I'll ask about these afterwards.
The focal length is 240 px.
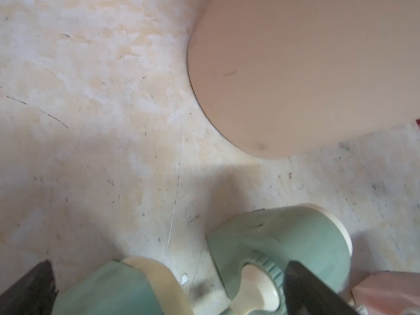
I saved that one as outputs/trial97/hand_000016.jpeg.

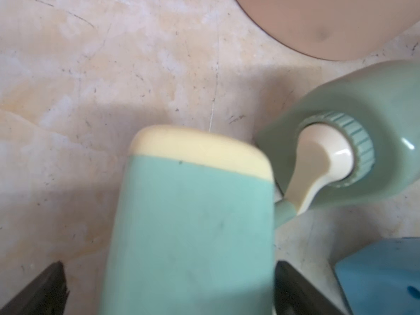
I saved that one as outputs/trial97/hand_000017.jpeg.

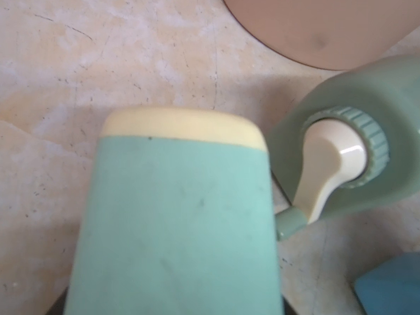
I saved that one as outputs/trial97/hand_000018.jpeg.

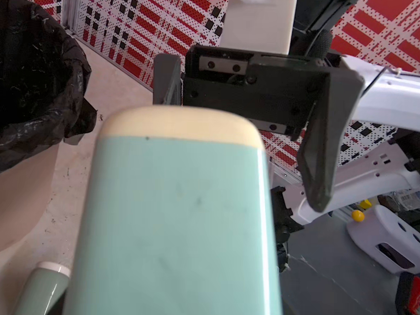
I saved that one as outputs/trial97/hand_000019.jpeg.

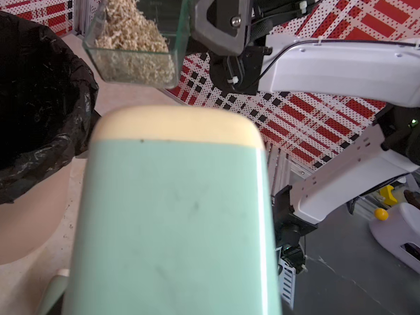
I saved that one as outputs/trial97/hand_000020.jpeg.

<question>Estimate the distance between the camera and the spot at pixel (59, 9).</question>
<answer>About 24.7in.</answer>
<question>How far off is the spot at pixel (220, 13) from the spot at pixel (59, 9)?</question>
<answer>About 28.4in.</answer>
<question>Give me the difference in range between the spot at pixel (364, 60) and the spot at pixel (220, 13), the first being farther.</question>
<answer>About 4.7in.</answer>
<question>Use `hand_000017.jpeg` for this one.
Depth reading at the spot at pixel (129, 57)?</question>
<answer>About 6.7in.</answer>
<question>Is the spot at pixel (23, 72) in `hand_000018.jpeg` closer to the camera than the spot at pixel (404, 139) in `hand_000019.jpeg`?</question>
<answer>Yep.</answer>
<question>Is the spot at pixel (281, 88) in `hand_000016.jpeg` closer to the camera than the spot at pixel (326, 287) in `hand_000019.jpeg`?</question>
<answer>Yep.</answer>
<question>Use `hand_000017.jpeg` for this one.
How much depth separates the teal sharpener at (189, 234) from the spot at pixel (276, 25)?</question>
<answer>About 5.4in.</answer>
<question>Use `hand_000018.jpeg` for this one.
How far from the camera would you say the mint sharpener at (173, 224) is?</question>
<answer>About 2.6in.</answer>
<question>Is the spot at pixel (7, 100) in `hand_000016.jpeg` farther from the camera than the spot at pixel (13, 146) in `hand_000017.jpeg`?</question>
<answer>Yep.</answer>
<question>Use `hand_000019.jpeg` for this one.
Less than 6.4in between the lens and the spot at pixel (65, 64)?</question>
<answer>Nope.</answer>
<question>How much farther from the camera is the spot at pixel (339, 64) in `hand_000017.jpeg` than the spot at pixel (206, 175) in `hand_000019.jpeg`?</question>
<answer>7.2in.</answer>
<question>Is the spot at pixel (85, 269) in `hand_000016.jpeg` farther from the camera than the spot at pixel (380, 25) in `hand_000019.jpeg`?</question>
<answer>Nope.</answer>
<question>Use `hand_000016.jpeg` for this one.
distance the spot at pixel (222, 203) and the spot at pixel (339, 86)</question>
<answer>About 5.2in.</answer>
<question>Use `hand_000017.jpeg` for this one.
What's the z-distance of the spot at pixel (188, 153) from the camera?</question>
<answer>About 3.2in.</answer>
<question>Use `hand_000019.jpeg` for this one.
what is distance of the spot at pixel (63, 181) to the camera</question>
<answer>About 17.2in.</answer>
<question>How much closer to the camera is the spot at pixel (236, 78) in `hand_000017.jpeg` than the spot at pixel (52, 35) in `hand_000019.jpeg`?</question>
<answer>1.9in.</answer>
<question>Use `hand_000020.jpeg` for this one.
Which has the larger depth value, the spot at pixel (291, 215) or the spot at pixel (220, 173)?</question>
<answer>The spot at pixel (291, 215).</answer>
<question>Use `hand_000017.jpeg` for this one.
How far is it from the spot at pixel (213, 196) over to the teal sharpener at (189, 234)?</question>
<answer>About 0.5in.</answer>
